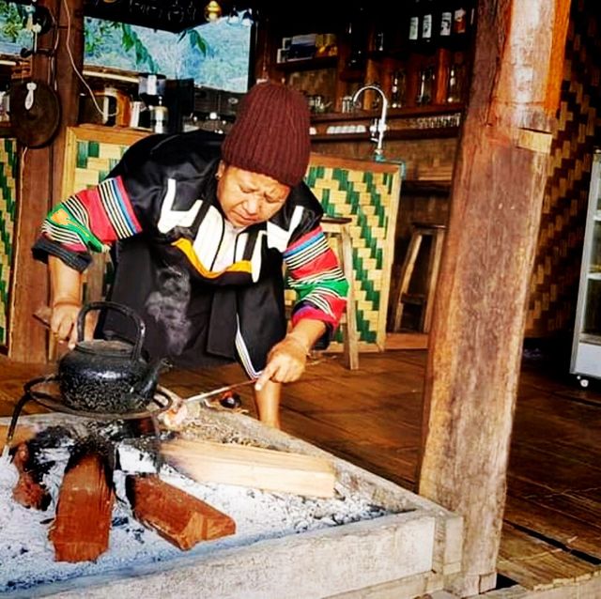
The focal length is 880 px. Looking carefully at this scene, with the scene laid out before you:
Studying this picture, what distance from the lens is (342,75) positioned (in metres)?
7.91

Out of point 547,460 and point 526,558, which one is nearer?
point 526,558

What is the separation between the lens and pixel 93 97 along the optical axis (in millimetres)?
5023

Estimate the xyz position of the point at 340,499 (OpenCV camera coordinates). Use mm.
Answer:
(97, 485, 2139)

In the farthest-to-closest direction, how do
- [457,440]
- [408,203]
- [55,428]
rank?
[408,203] → [55,428] → [457,440]

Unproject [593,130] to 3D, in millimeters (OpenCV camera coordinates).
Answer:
(2046, -1186, 6152)

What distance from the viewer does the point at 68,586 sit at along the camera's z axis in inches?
59.3

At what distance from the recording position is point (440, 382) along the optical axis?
201 centimetres

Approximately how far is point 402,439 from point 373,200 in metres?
2.14

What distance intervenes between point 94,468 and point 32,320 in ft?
8.48

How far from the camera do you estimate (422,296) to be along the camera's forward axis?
587cm

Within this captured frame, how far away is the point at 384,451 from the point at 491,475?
1.16 metres

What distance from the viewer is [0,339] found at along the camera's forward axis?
4.63 metres

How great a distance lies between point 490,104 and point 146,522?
3.85 feet

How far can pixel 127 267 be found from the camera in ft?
8.74

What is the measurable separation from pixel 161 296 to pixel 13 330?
6.33 ft

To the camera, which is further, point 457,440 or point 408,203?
point 408,203

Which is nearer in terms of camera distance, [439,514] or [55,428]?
[439,514]

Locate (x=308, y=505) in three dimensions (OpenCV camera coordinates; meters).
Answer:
(0.02, 0.49, 2.08)

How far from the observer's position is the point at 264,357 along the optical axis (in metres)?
2.82

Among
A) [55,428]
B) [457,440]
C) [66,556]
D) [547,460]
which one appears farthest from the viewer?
[547,460]

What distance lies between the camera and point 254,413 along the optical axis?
356 cm

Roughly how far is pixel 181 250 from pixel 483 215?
0.97 meters
